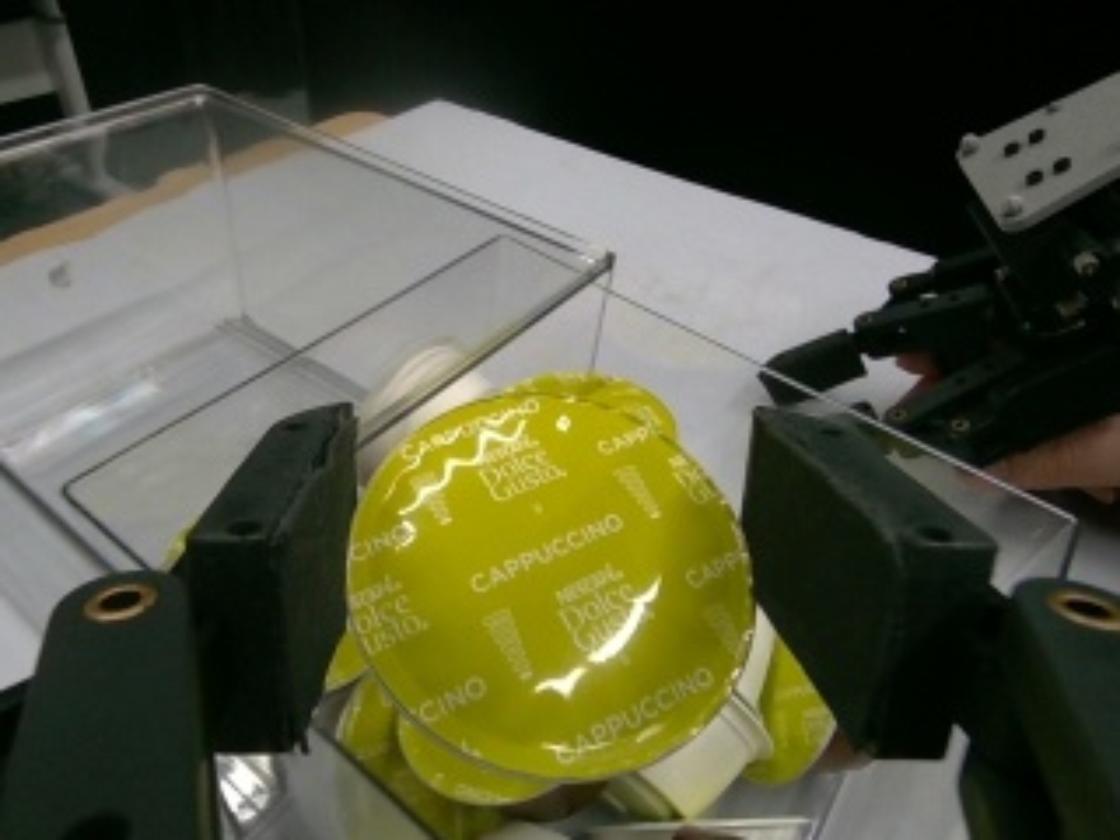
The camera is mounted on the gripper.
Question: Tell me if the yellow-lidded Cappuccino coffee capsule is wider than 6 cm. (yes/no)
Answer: no

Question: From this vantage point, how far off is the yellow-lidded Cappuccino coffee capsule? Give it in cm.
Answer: approx. 8.1 cm

